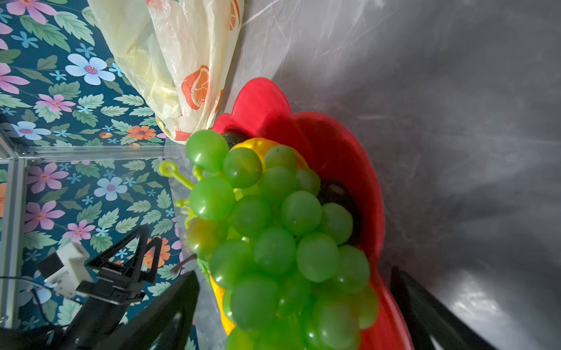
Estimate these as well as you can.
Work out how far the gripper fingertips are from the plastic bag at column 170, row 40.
approximately 22.6 cm

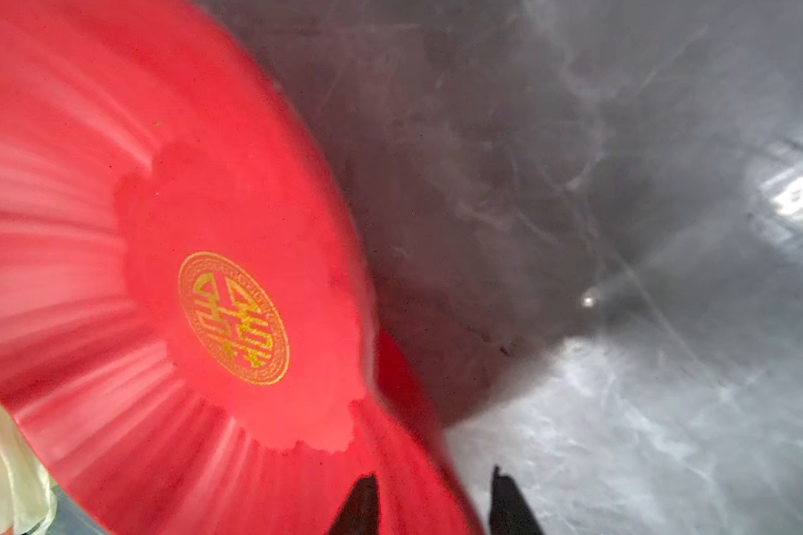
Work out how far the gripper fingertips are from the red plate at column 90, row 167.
approximately 15.8 cm

